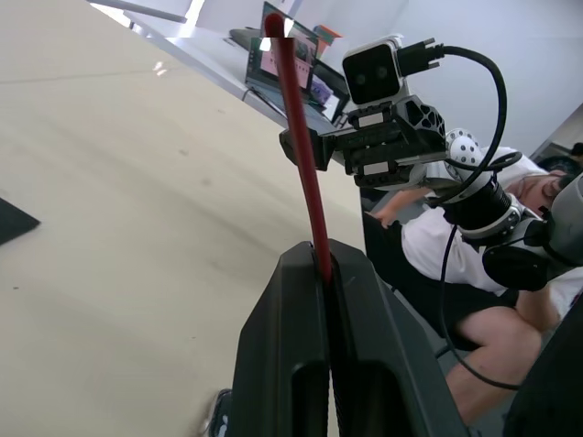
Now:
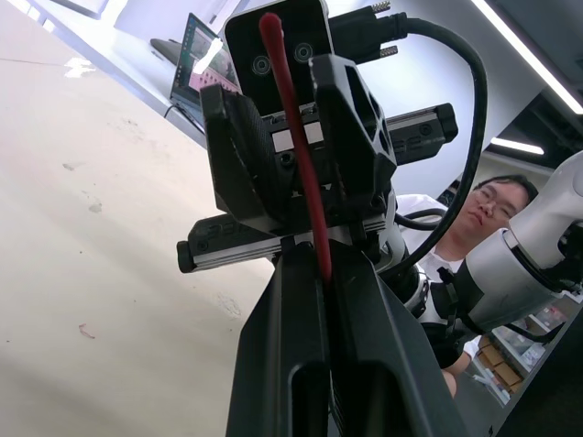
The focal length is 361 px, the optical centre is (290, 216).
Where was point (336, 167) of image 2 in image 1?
moved
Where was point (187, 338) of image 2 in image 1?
hidden
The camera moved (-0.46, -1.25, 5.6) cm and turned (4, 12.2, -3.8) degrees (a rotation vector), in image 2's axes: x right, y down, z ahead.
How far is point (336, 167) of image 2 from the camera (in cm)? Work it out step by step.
Match in image 1: it moved, so can't triangulate
Depth ≈ 8.1 cm
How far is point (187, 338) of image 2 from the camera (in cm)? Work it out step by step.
Match in image 1: hidden, so can't triangulate
Depth ≈ 23.3 cm
